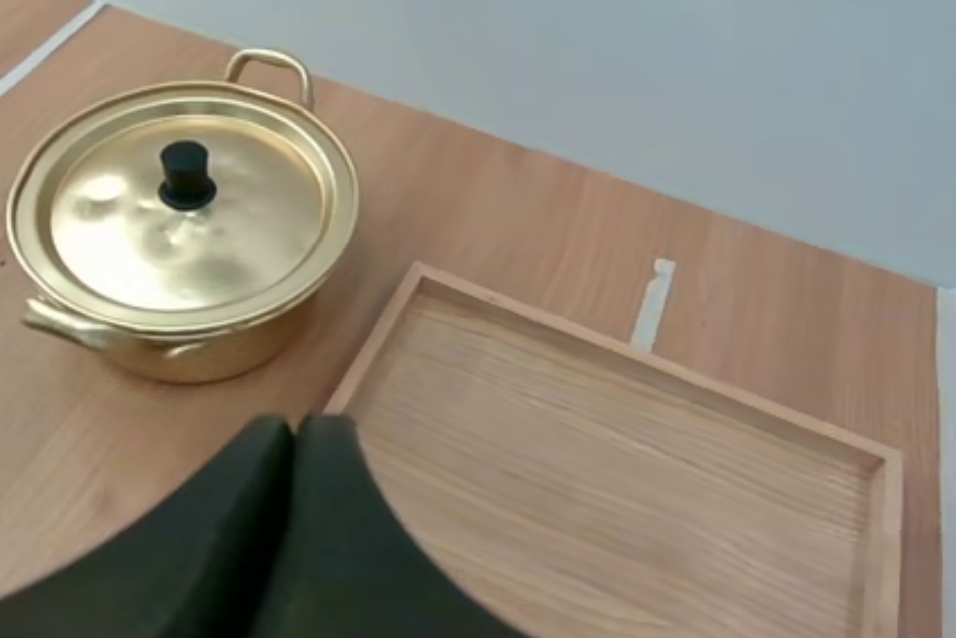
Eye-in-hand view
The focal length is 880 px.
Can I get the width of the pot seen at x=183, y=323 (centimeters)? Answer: The real width of the pot seen at x=183, y=323 is roughly 16.1 centimeters.
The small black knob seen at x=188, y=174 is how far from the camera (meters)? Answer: From where the picture was taken, the small black knob seen at x=188, y=174 is about 0.407 meters away.
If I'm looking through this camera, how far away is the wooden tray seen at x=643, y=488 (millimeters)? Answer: The wooden tray seen at x=643, y=488 lies at roughly 409 millimeters from the camera.
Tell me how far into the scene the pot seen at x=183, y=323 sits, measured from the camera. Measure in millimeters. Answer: The pot seen at x=183, y=323 appears at a camera distance of 377 millimeters.
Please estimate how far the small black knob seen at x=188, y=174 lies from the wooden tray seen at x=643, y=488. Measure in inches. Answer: The distance from the small black knob seen at x=188, y=174 to the wooden tray seen at x=643, y=488 is 10.2 inches.
